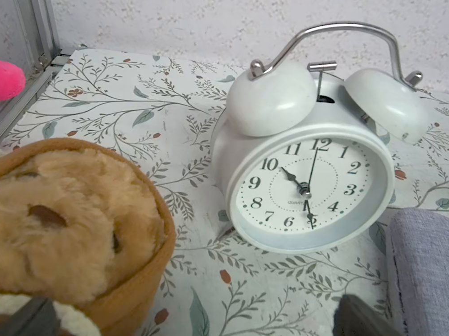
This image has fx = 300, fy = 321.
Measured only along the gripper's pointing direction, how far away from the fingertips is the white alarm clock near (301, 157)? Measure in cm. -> Roughly 9.0 cm.
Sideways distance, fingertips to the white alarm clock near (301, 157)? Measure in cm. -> 5.8 cm right, approximately.
